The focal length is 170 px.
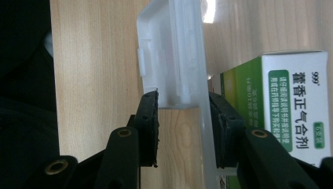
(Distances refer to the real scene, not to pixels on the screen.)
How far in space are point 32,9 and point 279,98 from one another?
308mm

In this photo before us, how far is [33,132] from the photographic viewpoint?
217mm

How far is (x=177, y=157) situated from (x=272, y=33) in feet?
0.51

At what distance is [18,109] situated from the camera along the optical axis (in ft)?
0.74

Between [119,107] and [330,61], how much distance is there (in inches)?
8.32

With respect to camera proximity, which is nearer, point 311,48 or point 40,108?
point 311,48

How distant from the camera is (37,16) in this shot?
23.4 centimetres

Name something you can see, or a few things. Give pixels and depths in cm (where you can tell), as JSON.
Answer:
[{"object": "white latch", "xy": [172, 50]}, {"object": "table", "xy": [94, 59], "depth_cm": 17.3}, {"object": "box wall", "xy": [208, 157]}]

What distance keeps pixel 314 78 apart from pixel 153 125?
7.2cm

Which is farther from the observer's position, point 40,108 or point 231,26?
point 40,108

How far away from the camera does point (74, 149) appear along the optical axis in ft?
0.57

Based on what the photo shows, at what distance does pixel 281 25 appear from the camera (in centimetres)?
16.7

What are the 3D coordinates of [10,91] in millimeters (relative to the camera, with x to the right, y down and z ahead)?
(-209, -5, 228)

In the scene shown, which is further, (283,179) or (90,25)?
(90,25)

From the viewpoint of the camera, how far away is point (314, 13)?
16.6cm

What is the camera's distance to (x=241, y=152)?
0.07 metres

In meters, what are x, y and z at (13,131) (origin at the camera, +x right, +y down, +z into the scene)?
(-0.196, 0.047, 0.217)

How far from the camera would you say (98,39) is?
17.3 cm
